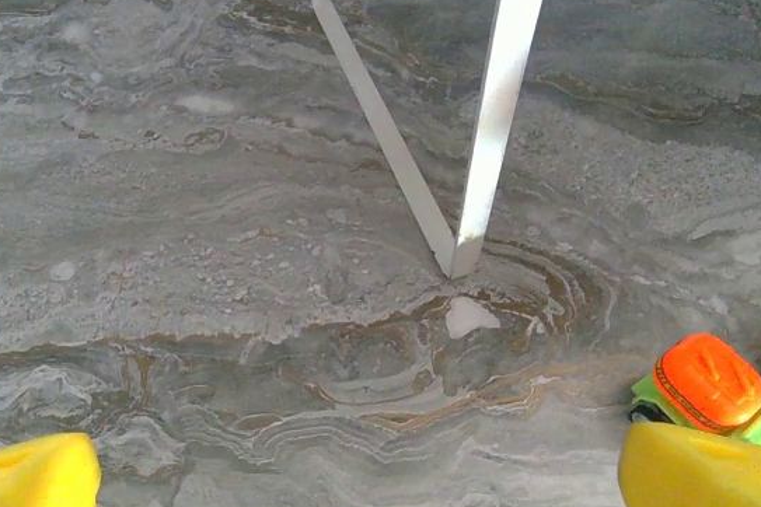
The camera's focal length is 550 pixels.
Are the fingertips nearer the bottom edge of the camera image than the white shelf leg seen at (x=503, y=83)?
Yep.
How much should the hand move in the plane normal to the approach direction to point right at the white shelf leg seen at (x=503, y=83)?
Right: 4.1 centimetres, then up: 4.9 centimetres.
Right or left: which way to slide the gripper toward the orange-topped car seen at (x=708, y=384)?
Right.
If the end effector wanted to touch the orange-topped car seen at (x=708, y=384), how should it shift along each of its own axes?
Right: 11.4 centimetres, then down: 4.2 centimetres, then forward: 7.1 centimetres.
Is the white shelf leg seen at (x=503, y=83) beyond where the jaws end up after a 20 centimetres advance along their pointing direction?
Nope.
